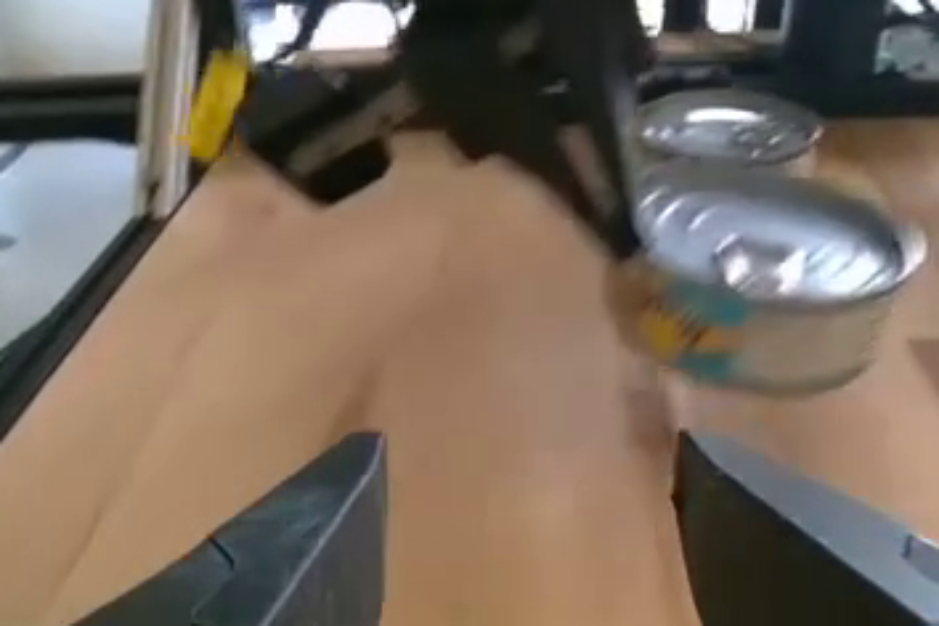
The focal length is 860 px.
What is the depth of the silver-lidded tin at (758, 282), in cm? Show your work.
Physical size ≈ 6.9 cm
Edge pixels: (636, 262), (889, 305)
Apparent size = √((889 - 636)² + (305 - 262)²) = 257 px
Depth = focal length × physical size / apparent size = 860 × 6.9 / 257 = 23.1 cm
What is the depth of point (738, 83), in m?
0.501
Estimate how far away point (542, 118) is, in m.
0.240
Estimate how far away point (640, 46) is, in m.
0.262
